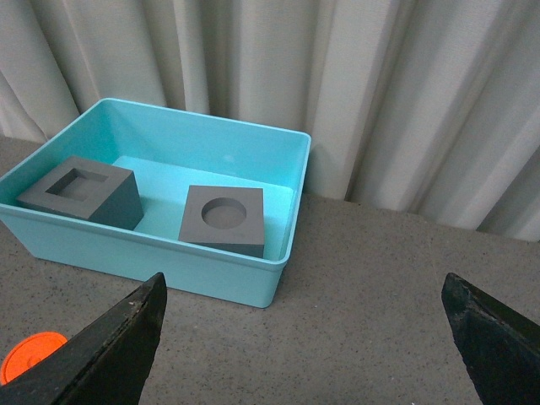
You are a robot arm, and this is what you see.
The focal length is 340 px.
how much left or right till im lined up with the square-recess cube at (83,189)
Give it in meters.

left by 0.23 m

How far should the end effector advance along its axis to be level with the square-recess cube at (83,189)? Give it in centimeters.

28 cm

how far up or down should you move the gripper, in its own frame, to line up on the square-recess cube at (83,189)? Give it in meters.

down by 0.11 m

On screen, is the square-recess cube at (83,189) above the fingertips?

yes

